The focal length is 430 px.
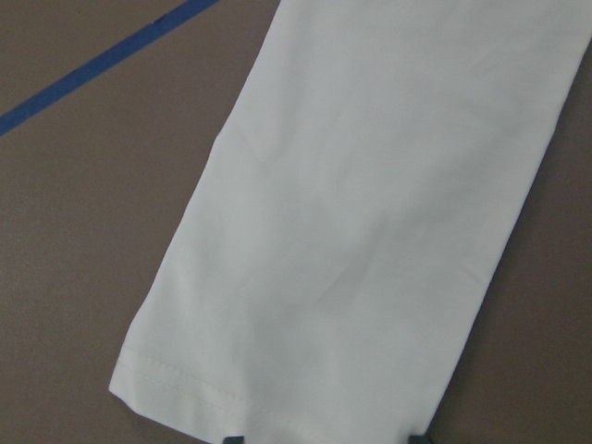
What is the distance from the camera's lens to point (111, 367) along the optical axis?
0.174m

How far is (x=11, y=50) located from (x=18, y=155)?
0.191 ft

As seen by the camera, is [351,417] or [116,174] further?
[116,174]

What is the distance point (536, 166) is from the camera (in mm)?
169

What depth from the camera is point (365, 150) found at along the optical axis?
0.179 metres

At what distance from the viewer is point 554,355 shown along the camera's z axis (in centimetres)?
15.4

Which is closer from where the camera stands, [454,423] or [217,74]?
[454,423]

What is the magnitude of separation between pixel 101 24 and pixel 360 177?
14.9 centimetres

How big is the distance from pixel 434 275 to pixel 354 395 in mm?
54

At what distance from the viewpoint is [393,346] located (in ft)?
0.527

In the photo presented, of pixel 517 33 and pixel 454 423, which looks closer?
pixel 454 423

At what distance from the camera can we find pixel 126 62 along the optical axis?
0.669ft

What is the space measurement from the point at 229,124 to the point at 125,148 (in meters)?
0.049

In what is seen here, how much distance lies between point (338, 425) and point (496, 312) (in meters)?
0.072

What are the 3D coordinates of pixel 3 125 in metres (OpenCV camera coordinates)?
(-0.140, -0.047, 0.205)

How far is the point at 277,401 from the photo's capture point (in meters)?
0.161

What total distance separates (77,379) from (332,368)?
104mm

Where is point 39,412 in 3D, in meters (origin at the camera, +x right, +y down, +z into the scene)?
(-0.104, 0.076, 0.173)

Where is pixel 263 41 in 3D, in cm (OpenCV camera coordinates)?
(-1.5, -8.4, 19.8)

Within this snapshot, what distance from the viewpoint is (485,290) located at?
16.1 centimetres

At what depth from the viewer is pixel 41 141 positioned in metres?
0.200
